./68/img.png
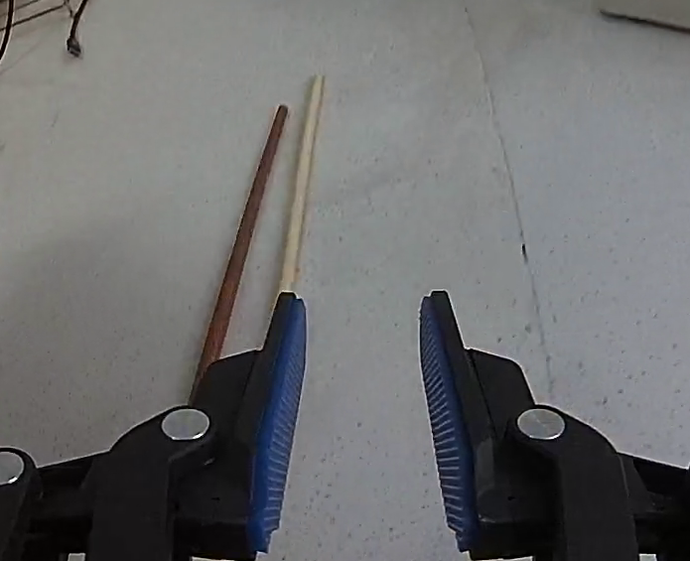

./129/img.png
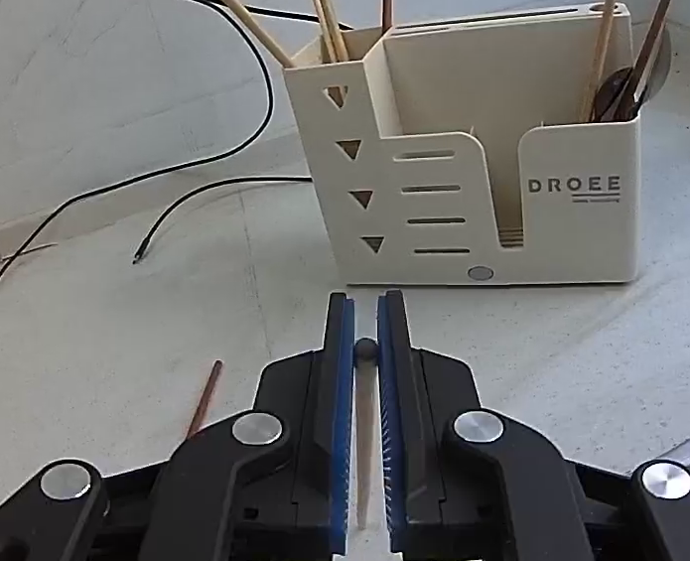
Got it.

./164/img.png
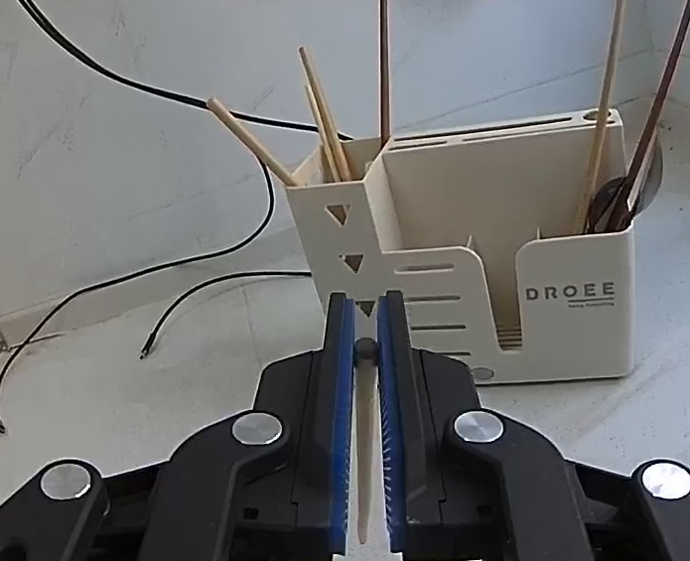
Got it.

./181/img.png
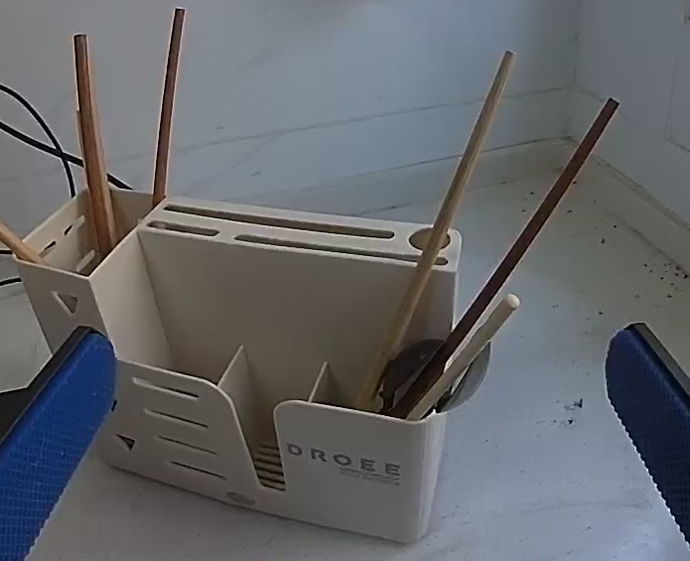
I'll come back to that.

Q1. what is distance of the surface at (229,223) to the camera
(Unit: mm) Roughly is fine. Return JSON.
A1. {"value_mm": 293}

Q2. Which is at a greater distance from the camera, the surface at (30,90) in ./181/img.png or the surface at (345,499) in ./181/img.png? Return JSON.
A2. {"value": "surface at (30,90) in ./181/img.png"}

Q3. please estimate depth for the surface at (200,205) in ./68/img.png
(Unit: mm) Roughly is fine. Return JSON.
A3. {"value_mm": 262}

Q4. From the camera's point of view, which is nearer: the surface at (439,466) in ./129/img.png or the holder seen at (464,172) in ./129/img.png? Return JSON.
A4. {"value": "surface at (439,466) in ./129/img.png"}

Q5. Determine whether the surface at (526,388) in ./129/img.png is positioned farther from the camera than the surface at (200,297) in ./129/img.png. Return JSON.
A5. {"value": false}

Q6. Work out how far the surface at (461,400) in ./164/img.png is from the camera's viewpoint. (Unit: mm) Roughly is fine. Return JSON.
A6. {"value_mm": 94}

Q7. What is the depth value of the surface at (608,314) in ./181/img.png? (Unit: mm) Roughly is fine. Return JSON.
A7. {"value_mm": 465}

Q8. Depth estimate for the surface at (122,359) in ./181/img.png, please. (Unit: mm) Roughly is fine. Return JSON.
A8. {"value_mm": 288}

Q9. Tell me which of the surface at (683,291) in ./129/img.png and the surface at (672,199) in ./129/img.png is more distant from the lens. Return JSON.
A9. {"value": "surface at (672,199) in ./129/img.png"}

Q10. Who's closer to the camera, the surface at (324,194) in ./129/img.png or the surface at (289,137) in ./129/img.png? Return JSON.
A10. {"value": "surface at (324,194) in ./129/img.png"}

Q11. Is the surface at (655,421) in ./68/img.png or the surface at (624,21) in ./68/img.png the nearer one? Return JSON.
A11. {"value": "surface at (655,421) in ./68/img.png"}

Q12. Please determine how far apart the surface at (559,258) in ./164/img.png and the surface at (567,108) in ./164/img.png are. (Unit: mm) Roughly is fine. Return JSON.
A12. {"value_mm": 412}

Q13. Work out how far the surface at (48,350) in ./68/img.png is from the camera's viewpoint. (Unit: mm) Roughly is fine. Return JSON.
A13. {"value_mm": 238}

